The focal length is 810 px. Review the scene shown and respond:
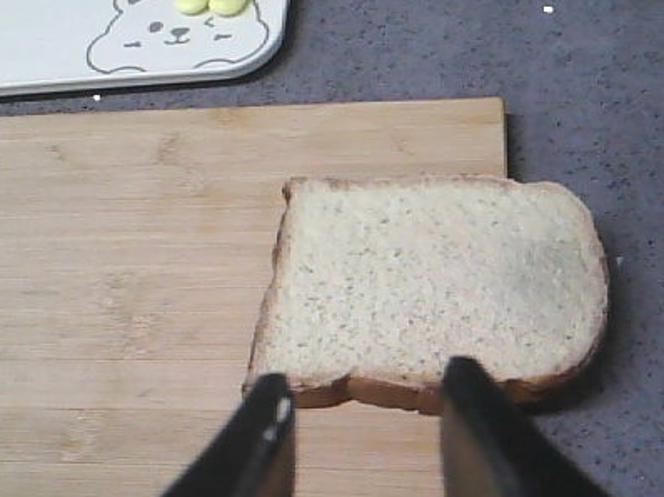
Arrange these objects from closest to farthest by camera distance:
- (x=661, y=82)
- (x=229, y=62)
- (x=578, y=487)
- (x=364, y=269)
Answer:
(x=578, y=487) < (x=364, y=269) < (x=661, y=82) < (x=229, y=62)

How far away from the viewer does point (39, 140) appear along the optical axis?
45.1 cm

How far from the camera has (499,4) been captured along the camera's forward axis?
478 mm

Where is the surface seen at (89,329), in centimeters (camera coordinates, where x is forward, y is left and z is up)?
(36.9, 10.6, -3.5)

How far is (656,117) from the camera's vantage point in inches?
15.88

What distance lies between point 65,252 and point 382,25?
22.6cm

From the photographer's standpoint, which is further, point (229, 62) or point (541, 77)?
point (229, 62)

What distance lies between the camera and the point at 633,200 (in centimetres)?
37.5

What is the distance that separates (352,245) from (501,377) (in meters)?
0.087

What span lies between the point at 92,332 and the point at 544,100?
253mm

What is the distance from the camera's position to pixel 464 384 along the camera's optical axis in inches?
4.14

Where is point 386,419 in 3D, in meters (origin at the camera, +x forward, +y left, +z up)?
(0.318, -0.021, -0.066)

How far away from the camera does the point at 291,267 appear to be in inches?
13.67

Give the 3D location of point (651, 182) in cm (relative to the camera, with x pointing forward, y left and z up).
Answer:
(38.0, -15.1, 3.1)

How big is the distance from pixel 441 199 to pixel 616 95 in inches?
5.22

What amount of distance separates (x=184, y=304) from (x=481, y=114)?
171mm

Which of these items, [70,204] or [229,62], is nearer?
[70,204]

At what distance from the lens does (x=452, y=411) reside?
102 mm

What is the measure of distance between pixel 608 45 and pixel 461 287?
0.198 metres

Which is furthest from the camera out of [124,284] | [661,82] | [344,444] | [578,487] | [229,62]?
[229,62]

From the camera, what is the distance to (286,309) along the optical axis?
0.335 m

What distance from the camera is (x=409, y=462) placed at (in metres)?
0.306

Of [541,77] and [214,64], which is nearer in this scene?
[541,77]
